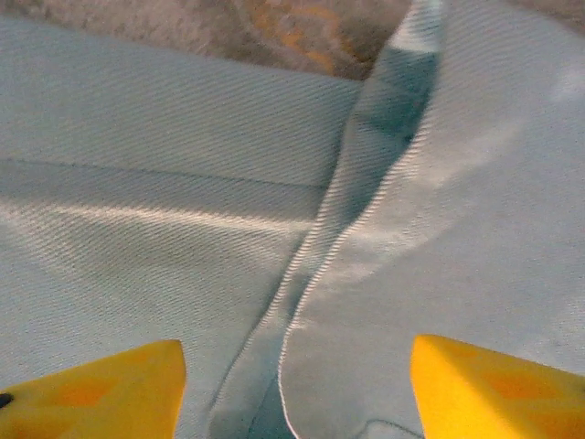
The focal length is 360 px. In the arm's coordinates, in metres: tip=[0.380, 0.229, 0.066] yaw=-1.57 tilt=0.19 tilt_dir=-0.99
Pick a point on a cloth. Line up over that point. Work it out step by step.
Cloth: at (289, 223)
Where the gripper would land: (277, 272)
Error right in the image ≈ 0.005 m
Error up in the image ≈ 0.019 m
Image right, in the arm's axes = (cos(yaw), sin(yaw)) = (cos(-1.57), sin(-1.57)) = (0.001, -1.000)
Image up, in the arm's axes = (-sin(yaw), cos(yaw)) = (1.000, 0.001)
Move = error right × image right + error up × image up = 0.005 × (0.001, -1.000) + 0.019 × (1.000, 0.001) = (0.019, -0.005) m
Goal = tip + move = (0.380, 0.229) + (0.019, -0.005) = (0.399, 0.224) m
Distance to move = √(0.019² + (-0.005)²) = 0.01965 m
Lined up before moving (within 0.02 m)? 0.01965 < 0.02, so yes
